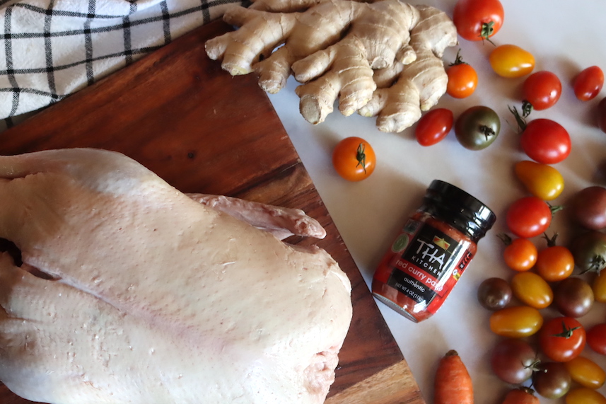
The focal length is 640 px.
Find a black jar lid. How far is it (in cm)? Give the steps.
Position in the image: (458, 209)
Edges: (427, 189), (489, 228)
Apparent size = √((489 - 427)² + (228 - 189)²) = 73 px
True size ≈ 5.6 cm
Depth = focal length · true size / apparent size = 640 · 5.6 / 73 = 49.1 cm
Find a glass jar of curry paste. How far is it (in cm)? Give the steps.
Position in the image: (430, 250)
Edges: (393, 308), (468, 194)
Apparent size = √((468 - 393)² + (308 - 194)²) = 136 px
True size ≈ 10.5 cm
Depth = focal length · true size / apparent size = 640 · 10.5 / 136 = 49.4 cm
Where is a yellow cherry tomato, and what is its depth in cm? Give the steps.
Position in the image: (515, 321)
Edges: (489, 324), (542, 320)
Apparent size = √((542 - 489)² + (324 - 320)²) = 53 px
True size ≈ 4.4 cm
Depth = focal length · true size / apparent size = 640 · 4.4 / 53 = 53.1 cm
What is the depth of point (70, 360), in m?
0.397
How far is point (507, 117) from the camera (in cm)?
55.4
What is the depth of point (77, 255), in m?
0.390
